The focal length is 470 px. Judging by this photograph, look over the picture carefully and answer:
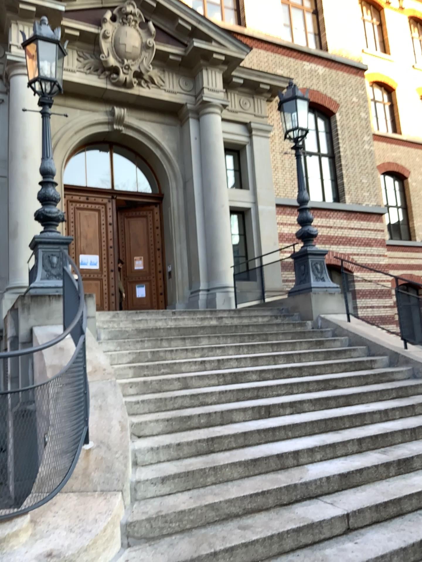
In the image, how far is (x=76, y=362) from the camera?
3.36 meters

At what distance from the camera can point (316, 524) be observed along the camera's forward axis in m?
3.06

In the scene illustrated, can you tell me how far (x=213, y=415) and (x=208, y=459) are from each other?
78 cm

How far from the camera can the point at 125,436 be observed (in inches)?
137

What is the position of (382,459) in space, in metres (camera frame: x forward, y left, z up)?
(3.84, -1.41, -1.51)

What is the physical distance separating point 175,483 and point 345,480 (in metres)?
1.31

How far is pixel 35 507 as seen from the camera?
275 centimetres

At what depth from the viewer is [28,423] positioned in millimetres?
2672

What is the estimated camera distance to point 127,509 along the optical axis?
9.66 feet

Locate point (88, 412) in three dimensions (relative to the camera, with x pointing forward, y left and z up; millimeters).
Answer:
(3715, 969, -1095)

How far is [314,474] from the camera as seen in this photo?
354 centimetres

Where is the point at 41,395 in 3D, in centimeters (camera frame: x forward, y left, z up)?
(273, 98, -70)

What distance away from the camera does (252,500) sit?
3193 mm

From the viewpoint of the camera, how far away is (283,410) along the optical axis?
179 inches
